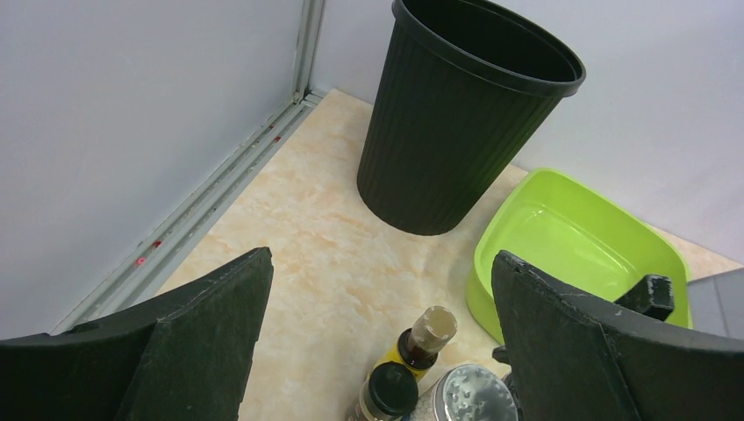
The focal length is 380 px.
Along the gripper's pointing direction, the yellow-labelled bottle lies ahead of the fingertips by 3cm.
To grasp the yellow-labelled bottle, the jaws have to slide right.
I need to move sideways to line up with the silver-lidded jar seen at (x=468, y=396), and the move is 6cm right.
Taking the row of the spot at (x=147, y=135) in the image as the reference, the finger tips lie below it.
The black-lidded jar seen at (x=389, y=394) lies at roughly 29cm from the camera.
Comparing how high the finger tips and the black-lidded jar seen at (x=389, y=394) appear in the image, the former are higher.
